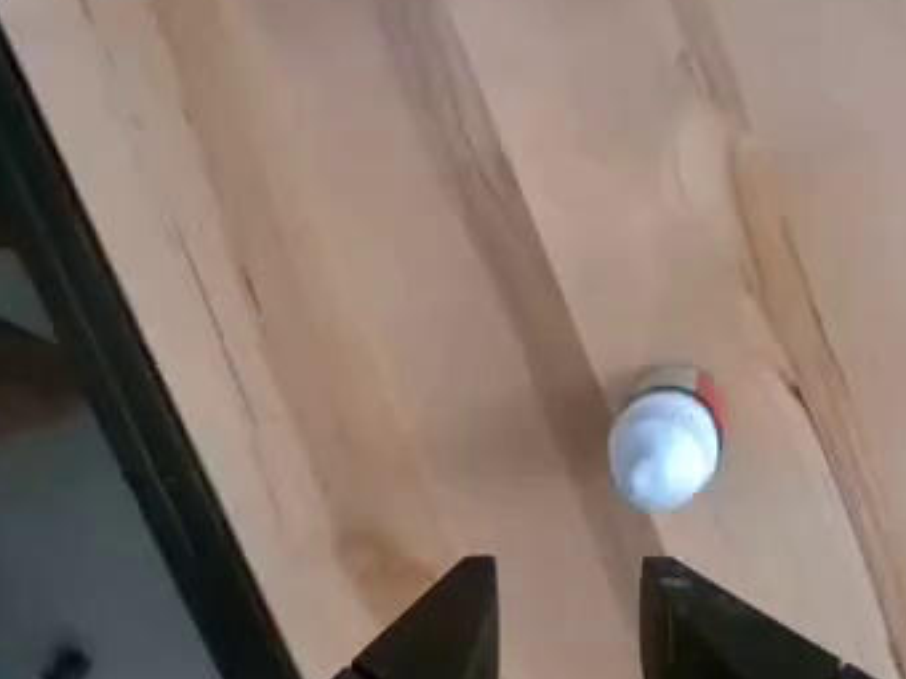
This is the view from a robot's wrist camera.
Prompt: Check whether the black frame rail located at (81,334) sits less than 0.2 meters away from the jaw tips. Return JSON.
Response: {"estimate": true}

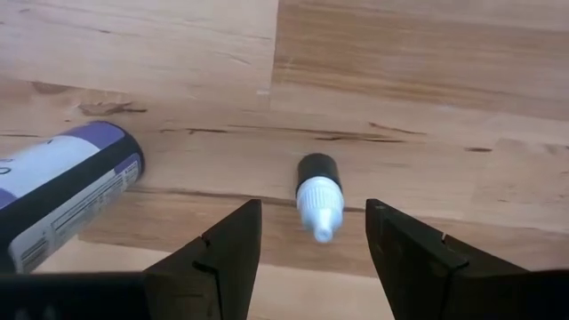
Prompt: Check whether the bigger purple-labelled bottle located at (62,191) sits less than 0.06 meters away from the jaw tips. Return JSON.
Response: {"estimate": false}

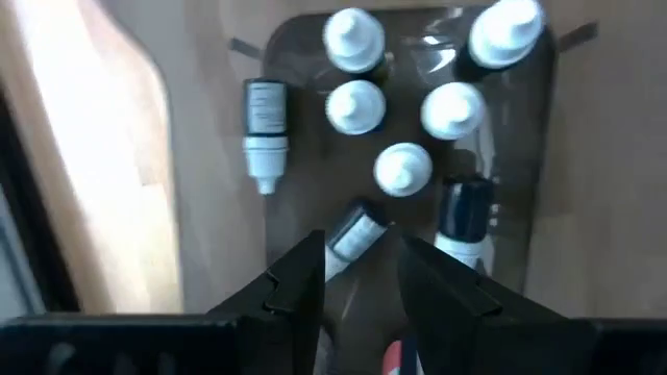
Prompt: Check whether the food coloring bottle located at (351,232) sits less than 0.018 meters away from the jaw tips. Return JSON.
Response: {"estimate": false}

